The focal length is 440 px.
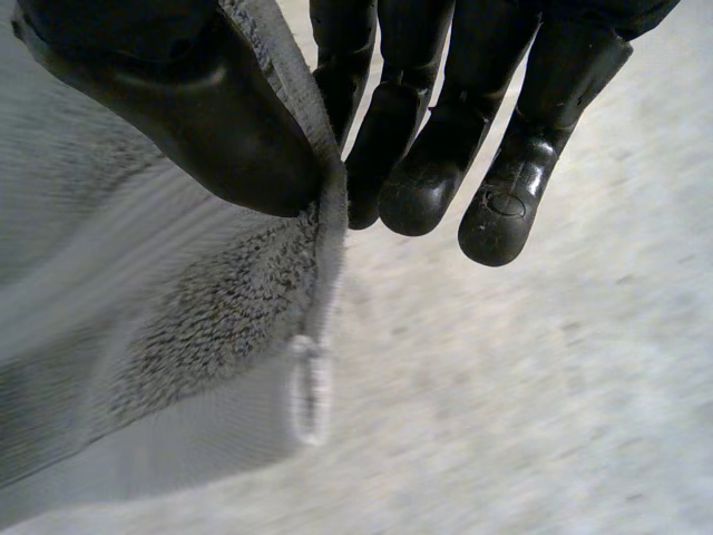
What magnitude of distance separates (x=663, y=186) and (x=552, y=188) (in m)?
0.206

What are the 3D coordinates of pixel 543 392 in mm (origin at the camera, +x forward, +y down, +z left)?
(610, 180, -266)

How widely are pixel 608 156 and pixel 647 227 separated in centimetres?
13.0

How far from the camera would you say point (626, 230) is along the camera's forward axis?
68.6 centimetres

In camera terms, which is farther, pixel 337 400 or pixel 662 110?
pixel 662 110

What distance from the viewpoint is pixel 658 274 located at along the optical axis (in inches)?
26.95

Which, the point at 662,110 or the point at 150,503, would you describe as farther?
the point at 662,110

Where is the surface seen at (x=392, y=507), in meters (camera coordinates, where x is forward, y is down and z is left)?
(0.536, 0.300, -0.049)

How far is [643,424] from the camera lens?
636 millimetres

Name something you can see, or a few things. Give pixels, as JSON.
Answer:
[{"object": "white loop tag", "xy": [310, 390]}]

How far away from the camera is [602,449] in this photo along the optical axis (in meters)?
0.615

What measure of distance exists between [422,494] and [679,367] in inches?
17.61

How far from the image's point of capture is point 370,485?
534 millimetres

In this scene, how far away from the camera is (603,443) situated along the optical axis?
61.7cm

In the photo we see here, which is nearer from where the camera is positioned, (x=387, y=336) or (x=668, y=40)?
(x=387, y=336)

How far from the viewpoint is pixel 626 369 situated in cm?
64.5

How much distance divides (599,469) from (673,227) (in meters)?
0.399

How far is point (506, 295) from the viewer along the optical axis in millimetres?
624
